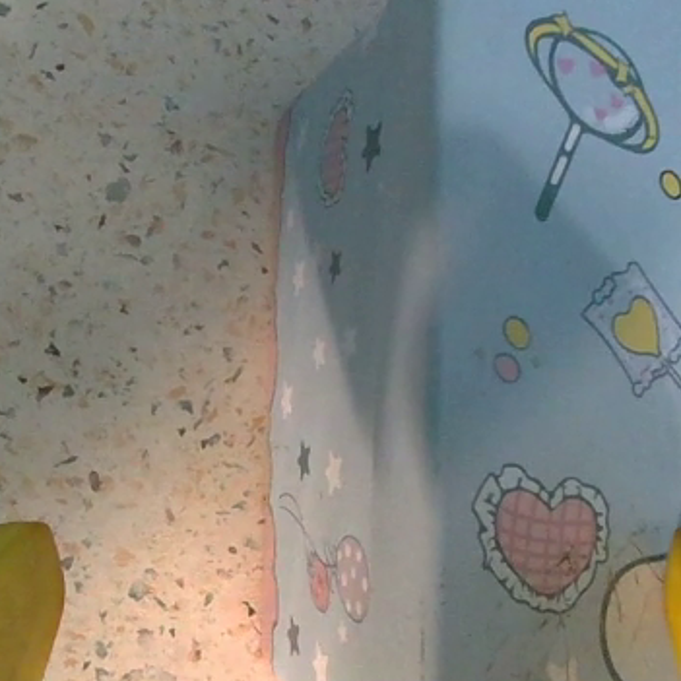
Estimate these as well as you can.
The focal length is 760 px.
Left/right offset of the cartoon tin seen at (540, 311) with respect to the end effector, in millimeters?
About 22 millimeters to the right.
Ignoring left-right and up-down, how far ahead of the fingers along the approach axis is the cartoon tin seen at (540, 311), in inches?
About 0.5 inches, forward only.
